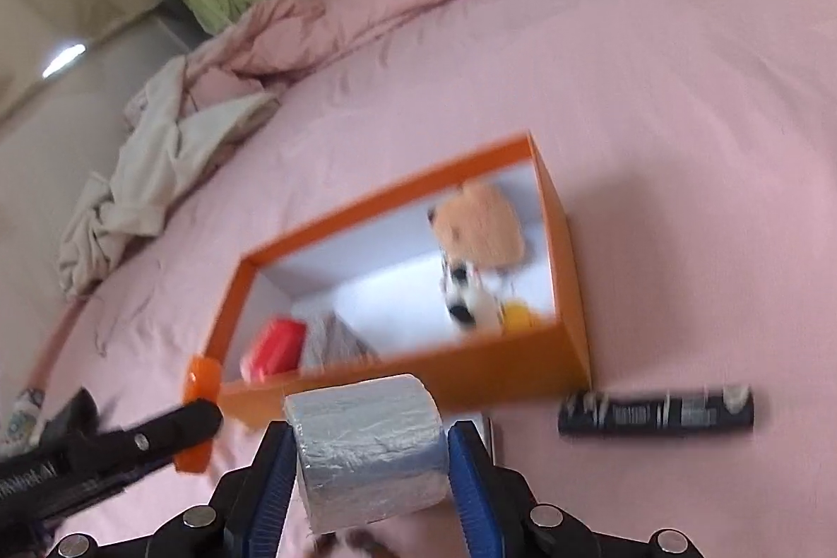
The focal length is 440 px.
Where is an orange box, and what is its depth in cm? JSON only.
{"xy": [369, 263], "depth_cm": 32.3}
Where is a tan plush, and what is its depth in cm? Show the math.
Pixel: (475, 224)
Endpoints: (461, 189), (493, 268)
Span in pixels = sqrt((493 - 461)**2 + (268 - 189)**2) = 85 px
Physical span ~ 5.0 cm
Depth = focal length * physical span / span in pixels = 440 * 5.0 / 85 = 25.9 cm
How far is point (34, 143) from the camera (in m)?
0.892
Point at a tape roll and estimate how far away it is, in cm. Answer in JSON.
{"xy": [372, 441], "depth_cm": 11.5}
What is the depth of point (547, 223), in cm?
17.1
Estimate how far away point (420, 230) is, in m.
0.287
